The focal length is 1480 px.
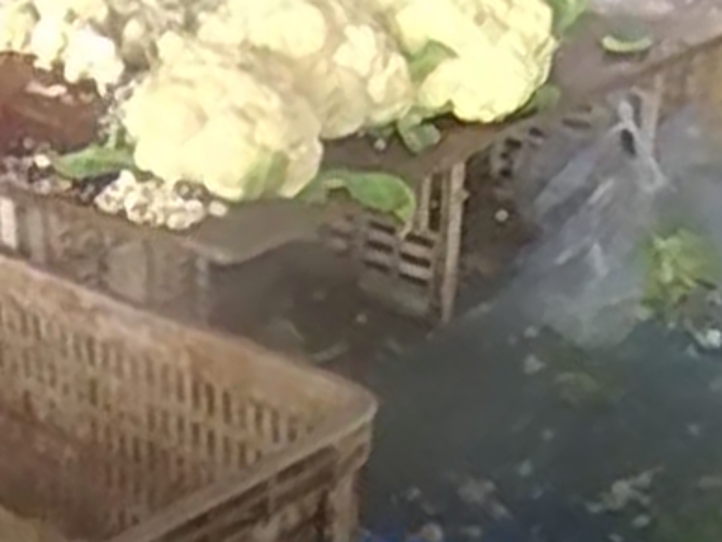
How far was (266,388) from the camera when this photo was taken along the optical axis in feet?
3.708

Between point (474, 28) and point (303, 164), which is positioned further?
point (474, 28)

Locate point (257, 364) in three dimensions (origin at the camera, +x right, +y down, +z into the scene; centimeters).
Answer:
(-7.9, 7.1, 113.6)

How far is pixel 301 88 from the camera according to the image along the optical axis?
1.246 meters

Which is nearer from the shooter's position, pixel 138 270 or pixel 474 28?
pixel 474 28

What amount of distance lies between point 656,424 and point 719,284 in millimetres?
438

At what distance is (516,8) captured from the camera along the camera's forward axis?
4.768ft

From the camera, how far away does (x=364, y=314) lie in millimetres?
1960

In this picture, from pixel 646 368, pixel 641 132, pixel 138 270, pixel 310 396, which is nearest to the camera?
pixel 310 396

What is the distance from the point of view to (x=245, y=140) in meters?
1.149

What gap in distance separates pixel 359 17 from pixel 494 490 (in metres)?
0.520

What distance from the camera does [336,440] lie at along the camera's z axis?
1.024 m

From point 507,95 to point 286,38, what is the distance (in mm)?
240

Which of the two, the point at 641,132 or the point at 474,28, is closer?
the point at 474,28

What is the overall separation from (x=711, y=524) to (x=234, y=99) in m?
0.659

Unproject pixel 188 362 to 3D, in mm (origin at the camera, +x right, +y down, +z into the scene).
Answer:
(-136, 72, 1179)

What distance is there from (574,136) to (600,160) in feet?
0.288

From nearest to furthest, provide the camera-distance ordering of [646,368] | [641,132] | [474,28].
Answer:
[474,28], [646,368], [641,132]

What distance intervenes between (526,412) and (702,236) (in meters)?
0.507

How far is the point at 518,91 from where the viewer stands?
143.1 cm

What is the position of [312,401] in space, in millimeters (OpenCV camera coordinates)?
(-36, 97, 1112)

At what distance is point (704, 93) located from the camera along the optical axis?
2774 millimetres

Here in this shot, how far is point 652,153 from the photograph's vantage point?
7.218 ft
